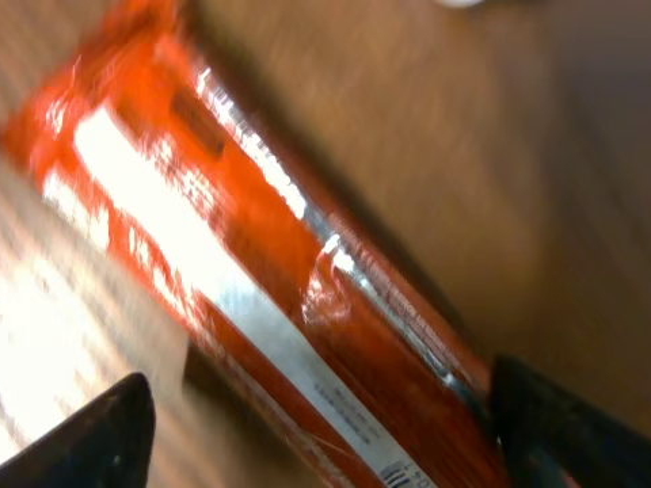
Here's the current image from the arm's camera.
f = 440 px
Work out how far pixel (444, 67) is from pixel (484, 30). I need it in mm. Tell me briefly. Taking depth into account, pixel (444, 67) and pixel (484, 30) are 14 mm apart.
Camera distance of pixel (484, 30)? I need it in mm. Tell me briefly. The distance from the camera to pixel (484, 30) is 107 mm.
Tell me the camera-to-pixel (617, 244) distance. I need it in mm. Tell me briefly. Seen from the camera, pixel (617, 244) lies at a depth of 112 mm.
